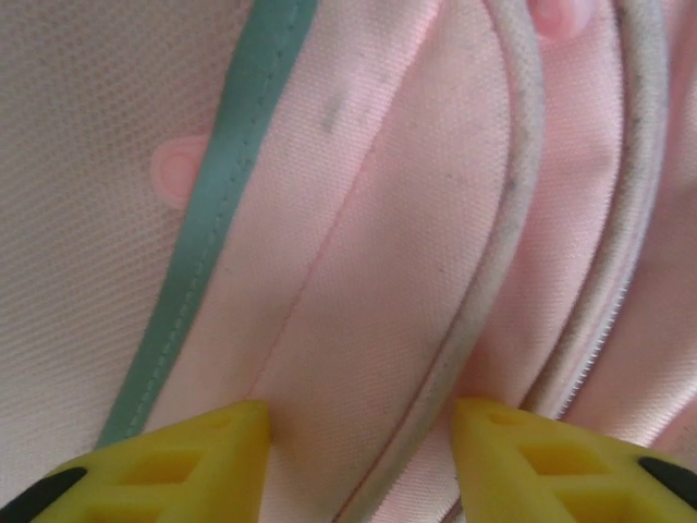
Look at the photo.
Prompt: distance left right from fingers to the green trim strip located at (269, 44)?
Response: Left by 16 mm

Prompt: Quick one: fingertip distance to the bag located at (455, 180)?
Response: About 55 mm

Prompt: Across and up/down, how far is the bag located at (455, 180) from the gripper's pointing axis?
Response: Right by 17 mm, up by 52 mm

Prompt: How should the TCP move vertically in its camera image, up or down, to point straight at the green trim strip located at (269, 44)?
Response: Up

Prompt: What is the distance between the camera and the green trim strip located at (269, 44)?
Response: About 73 mm

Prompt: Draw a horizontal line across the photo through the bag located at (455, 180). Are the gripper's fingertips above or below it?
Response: Below

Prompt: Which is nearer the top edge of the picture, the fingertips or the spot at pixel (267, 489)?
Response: The fingertips

